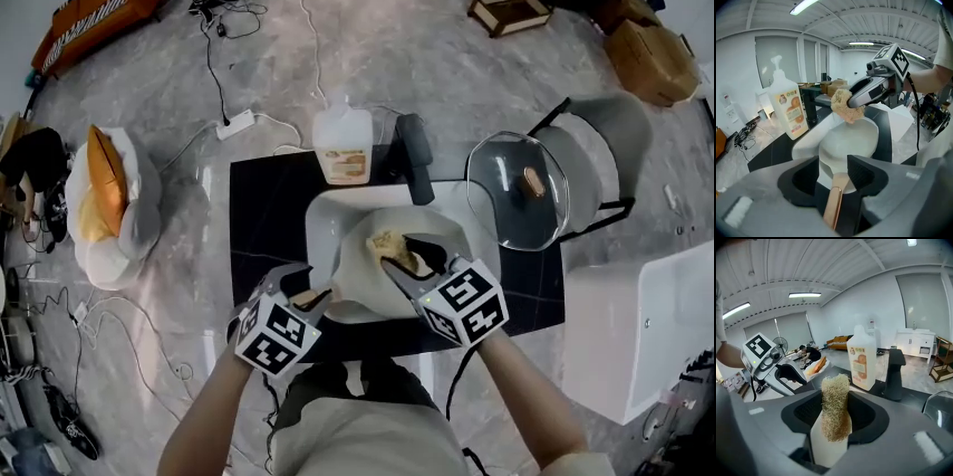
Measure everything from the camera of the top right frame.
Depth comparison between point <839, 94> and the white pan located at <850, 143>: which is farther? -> the white pan located at <850, 143>
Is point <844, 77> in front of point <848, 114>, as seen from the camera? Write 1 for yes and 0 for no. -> 0
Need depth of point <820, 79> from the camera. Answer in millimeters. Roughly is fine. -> around 3291 mm
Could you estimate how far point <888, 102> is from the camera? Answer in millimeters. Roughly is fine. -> around 164 mm
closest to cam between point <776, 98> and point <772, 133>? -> point <776, 98>
